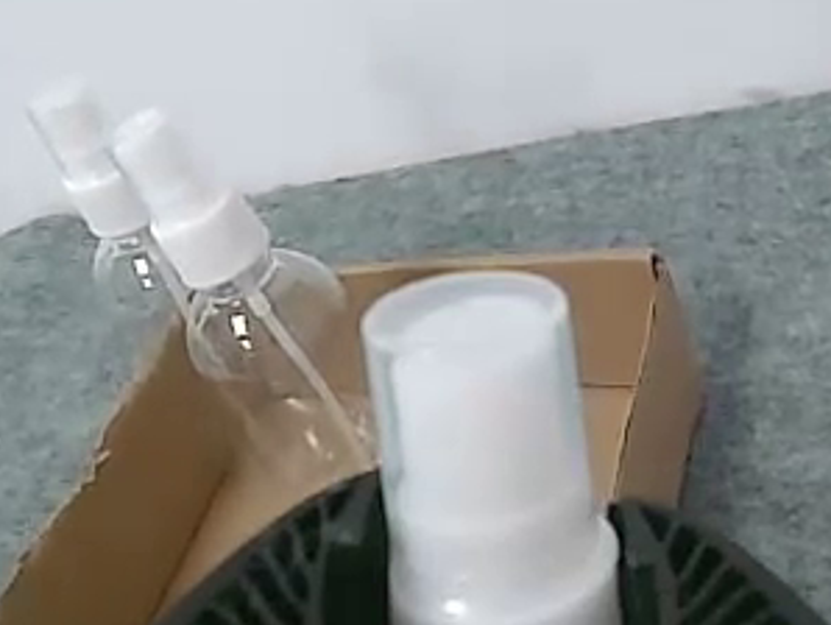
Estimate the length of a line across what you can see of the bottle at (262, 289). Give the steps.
Actual size ≈ 4.5 cm
Opposite edges: (188, 317), (324, 266)
Size in pixels = √((324 − 188)² + (317 − 266)²) = 145 px
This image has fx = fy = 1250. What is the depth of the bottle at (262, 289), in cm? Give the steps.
Distance = focal length × actual size / size in pixels = 1250 × 4.5 / 145 = 38.8 cm
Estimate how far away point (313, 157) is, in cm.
65.5
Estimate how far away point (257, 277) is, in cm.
38.2
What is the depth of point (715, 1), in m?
0.58
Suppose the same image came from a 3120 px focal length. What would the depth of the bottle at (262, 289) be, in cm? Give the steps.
Distance = focal length × actual size / size in pixels = 3120 × 4.5 / 145 = 96.8 cm
